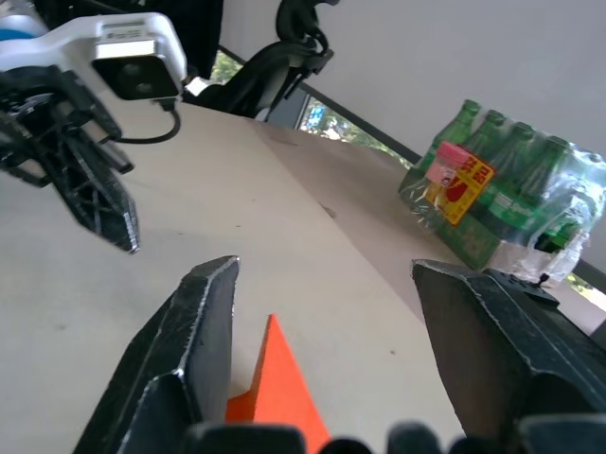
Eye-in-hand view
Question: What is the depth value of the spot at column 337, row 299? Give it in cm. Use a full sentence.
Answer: The estimated depth of the spot at column 337, row 299 from the camera is 30.0 cm.

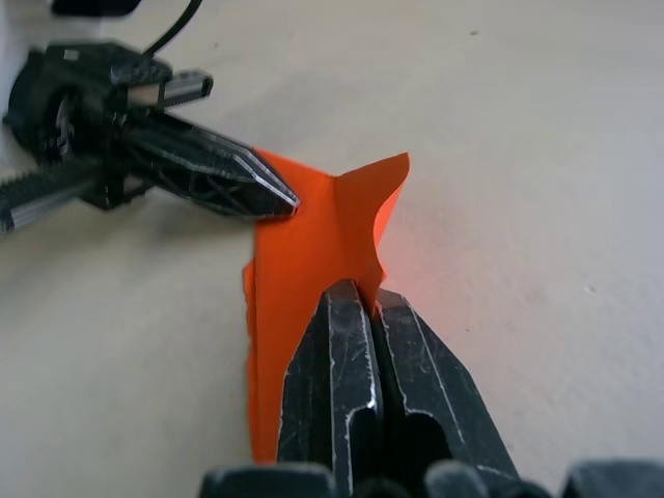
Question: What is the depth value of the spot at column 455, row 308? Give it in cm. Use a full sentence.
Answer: The estimated depth of the spot at column 455, row 308 from the camera is 12.0 cm.

